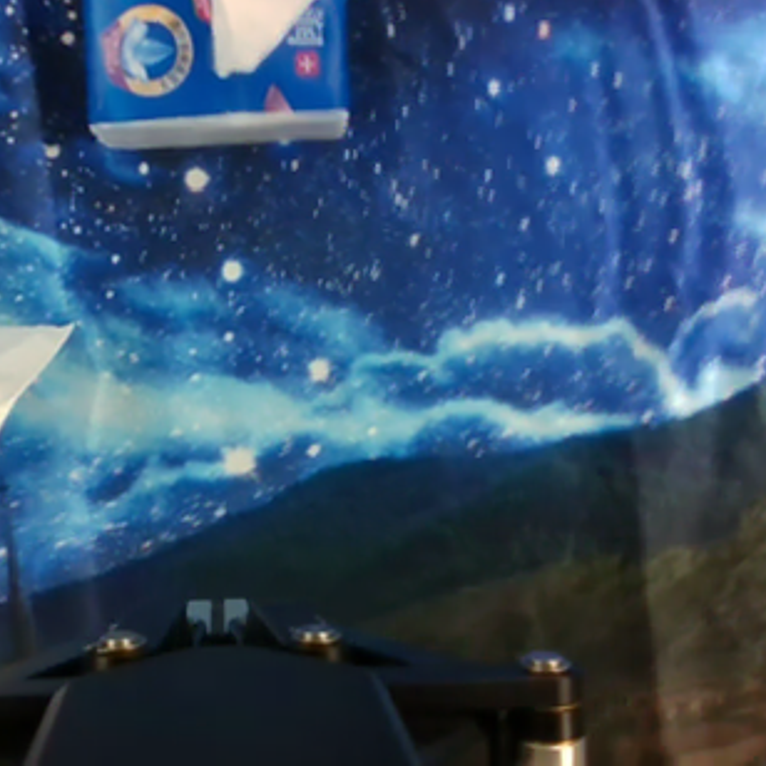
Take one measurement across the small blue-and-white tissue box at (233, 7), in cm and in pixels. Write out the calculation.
Actual size ~ 9.0 cm
Opposite edges: (87, 10), (343, 6)
Apparent size = sqrt((343 - 87)**2 + (10 - 6)**2) = 256 px
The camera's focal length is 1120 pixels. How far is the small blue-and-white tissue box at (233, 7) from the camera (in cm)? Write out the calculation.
Distance = focal length * actual size / apparent size = 1120 * 9.0 / 256 = 39.4 cm
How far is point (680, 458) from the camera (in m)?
0.437
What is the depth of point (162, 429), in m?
0.444
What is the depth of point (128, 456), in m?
0.445
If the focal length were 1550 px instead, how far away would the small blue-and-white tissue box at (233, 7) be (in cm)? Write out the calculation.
Distance = focal length * actual size / apparent size = 1550 * 9.0 / 256 = 54.5 cm
